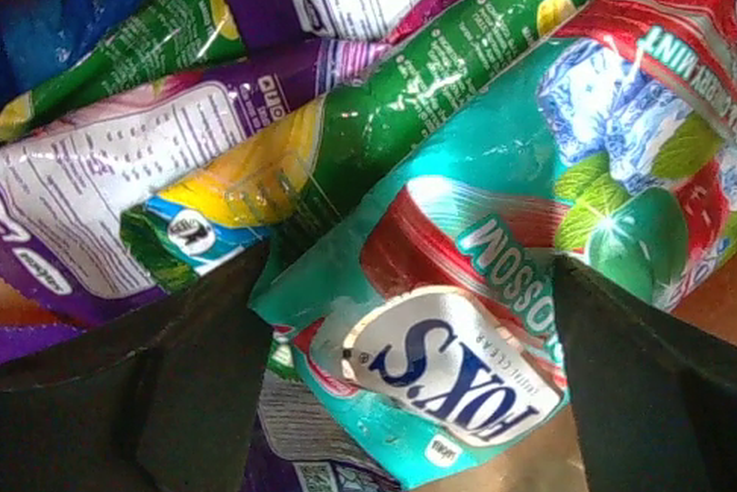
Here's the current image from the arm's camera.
If I nudge the teal packet located at (592, 172) closer to the purple packet located at (91, 179), which way does it travel in the photo, right or left?
Answer: Left.
If this photo were mirrored horizontally, on which side of the gripper would the teal packet located at (592, 172) appear, right or left?
Answer: Left.
Scanning the photo from the right edge inward, does the purple packet located at (91, 179) show up earlier than the green packet located at (486, 50)?
Answer: No.
If the picture loses rows of pixels from its top, does the purple packet located at (91, 179) outlast the green packet located at (486, 50)?
Answer: Yes.
